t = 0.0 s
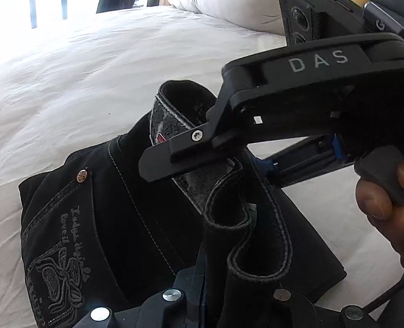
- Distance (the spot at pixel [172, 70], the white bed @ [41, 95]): 323mm.
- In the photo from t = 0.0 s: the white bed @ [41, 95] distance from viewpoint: 449mm.
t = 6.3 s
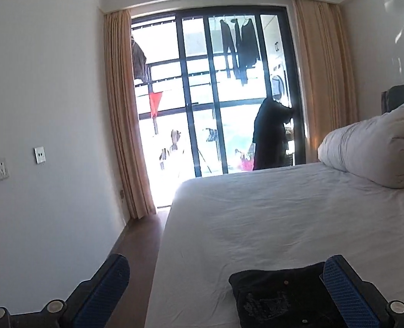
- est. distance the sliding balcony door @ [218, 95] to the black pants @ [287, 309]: 3083mm.
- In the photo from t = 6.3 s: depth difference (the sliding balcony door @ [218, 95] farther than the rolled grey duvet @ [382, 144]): 2246mm.
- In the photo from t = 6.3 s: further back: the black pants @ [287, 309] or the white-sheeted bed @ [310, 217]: The white-sheeted bed.
